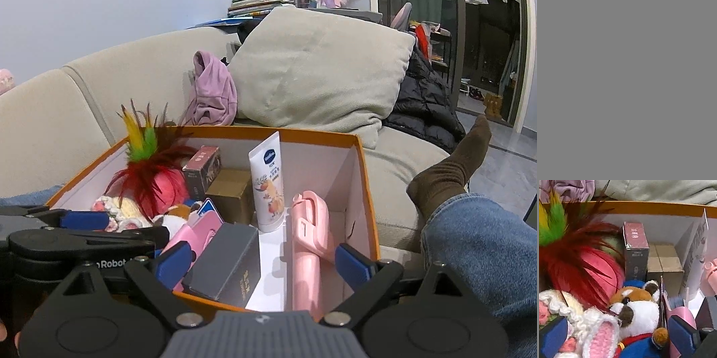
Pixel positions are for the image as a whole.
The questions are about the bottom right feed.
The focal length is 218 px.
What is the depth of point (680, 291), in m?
0.263
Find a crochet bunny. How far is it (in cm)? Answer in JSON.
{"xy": [594, 335], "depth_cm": 15.7}
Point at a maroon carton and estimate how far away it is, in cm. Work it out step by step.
Location: (635, 250)
Endpoints: (624, 251), (649, 250)
Size in pixels = √((649 − 624)² + (251 − 250)²) = 25 px
Real size ≈ 2.5 cm
Depth = focal length × real size / size in pixels = 218 × 2.5 / 25 = 21.8 cm
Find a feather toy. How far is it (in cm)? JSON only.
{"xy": [565, 247], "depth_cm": 22.9}
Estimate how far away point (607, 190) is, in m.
0.491
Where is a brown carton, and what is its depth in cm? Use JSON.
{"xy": [664, 259], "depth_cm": 25.4}
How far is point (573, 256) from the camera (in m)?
0.220
